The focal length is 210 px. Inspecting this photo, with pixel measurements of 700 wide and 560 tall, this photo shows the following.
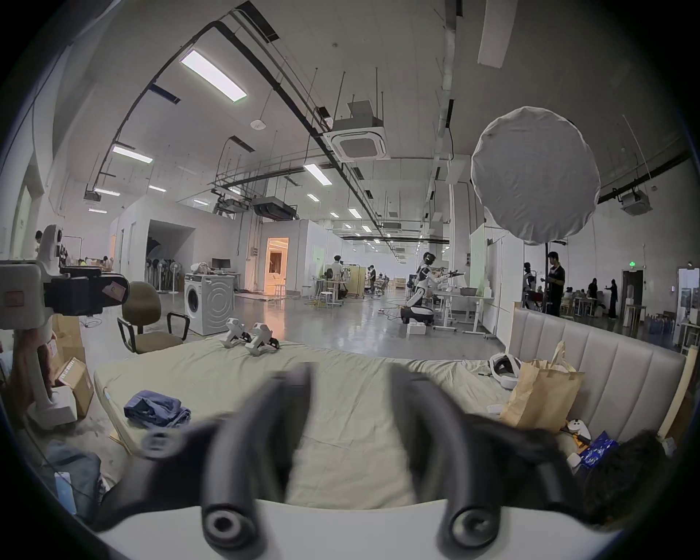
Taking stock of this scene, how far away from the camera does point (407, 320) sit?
425.3cm

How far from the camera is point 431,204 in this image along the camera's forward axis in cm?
724.0

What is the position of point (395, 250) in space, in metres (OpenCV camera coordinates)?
(1.684, -1.134, 7.604)

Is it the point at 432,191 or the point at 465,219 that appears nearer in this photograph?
the point at 465,219

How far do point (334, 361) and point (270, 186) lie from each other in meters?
8.259

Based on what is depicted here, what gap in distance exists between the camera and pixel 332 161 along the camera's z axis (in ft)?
14.589

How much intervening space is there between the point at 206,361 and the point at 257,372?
0.985 feet

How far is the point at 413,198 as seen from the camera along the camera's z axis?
7696 millimetres

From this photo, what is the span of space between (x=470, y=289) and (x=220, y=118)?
7797 millimetres

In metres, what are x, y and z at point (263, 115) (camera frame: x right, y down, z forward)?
(-2.400, -4.583, 4.245)

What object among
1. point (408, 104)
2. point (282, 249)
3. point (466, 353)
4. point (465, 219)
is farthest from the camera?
point (282, 249)

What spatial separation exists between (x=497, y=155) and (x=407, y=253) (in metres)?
6.770

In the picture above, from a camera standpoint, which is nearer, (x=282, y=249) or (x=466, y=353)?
(x=466, y=353)

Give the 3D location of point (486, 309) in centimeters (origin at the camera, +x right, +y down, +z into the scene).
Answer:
(286.7, 61.4, 374.5)

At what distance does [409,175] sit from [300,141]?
4188mm

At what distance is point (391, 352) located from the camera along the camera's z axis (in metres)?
2.650

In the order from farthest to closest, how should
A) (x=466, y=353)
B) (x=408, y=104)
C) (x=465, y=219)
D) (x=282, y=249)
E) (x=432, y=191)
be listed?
(x=282, y=249) → (x=432, y=191) → (x=465, y=219) → (x=408, y=104) → (x=466, y=353)

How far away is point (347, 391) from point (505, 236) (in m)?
3.503

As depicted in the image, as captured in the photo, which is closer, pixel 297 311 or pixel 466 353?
pixel 466 353

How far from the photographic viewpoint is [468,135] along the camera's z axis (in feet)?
13.996

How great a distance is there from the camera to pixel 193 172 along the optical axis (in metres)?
6.436

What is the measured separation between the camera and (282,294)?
7.589 m

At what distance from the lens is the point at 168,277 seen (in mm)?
5280
